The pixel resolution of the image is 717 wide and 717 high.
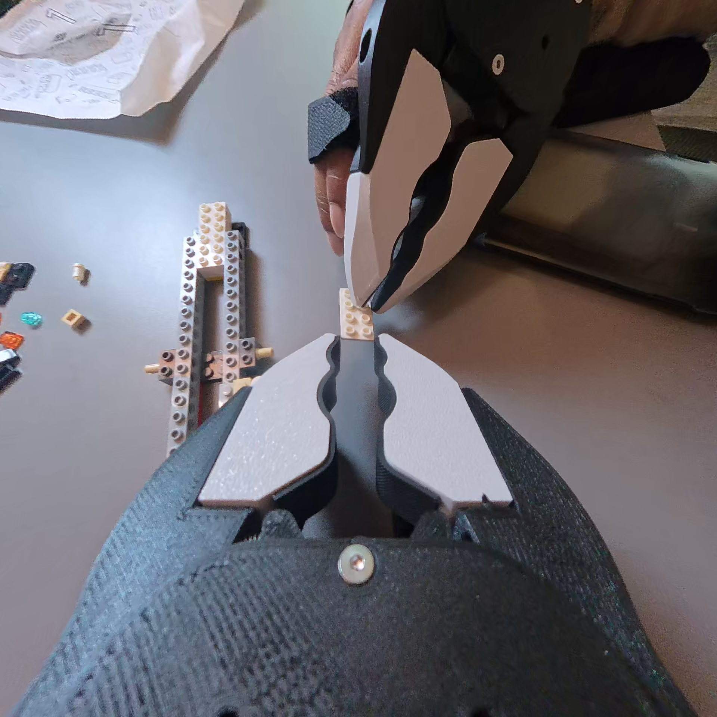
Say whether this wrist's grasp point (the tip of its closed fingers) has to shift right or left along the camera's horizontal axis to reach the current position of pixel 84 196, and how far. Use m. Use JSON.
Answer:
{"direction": "left", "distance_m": 0.192}

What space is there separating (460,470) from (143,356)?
0.174 m

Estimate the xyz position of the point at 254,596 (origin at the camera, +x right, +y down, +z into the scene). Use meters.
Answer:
(-0.016, 0.036, 0.046)

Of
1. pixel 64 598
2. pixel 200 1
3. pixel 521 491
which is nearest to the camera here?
pixel 521 491

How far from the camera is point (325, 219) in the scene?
0.157 meters

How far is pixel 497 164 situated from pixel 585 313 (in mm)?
94

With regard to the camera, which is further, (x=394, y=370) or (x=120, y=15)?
(x=120, y=15)

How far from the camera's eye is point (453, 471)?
0.070 metres

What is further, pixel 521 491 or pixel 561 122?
pixel 561 122

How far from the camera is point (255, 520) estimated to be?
0.062 metres

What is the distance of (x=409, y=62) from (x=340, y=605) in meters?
0.151

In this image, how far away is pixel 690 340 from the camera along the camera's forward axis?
15.8cm

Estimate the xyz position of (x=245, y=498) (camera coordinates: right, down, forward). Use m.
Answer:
(-0.024, 0.029, 0.063)

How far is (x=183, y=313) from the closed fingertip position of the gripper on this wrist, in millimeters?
95

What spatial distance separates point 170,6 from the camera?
290 millimetres

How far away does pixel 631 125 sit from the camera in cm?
21.8

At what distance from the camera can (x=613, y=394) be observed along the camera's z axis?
5.91 inches

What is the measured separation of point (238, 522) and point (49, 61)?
42.3cm

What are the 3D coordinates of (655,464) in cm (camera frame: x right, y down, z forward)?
(13.6, 4.9, 13.8)

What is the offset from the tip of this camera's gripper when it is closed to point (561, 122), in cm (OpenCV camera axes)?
(14.6, -16.0, 7.2)

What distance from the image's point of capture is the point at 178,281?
0.603 feet

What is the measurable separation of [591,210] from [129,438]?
28.2cm

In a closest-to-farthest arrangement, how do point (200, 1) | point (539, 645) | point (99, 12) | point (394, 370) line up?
point (539, 645) → point (394, 370) → point (200, 1) → point (99, 12)

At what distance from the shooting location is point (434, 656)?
0.041 m

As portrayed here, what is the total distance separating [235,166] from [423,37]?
0.538ft

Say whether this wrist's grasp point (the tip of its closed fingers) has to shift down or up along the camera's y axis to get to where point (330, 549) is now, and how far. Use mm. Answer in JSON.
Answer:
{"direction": "down", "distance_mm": 42}

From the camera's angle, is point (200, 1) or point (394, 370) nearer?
point (394, 370)
